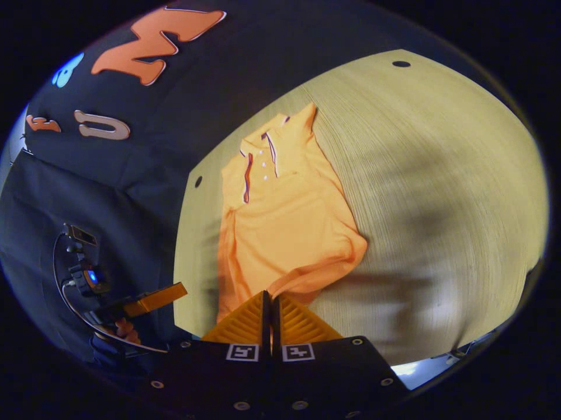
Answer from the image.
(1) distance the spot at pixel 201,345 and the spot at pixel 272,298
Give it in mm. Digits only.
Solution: 74
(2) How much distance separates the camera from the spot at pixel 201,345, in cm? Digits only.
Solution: 6.0
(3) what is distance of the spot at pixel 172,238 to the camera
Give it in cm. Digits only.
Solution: 89.2
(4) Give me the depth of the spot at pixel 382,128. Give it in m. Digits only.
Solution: 0.260
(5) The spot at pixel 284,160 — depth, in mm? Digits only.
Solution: 381
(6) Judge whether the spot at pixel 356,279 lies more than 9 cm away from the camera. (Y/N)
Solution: Y
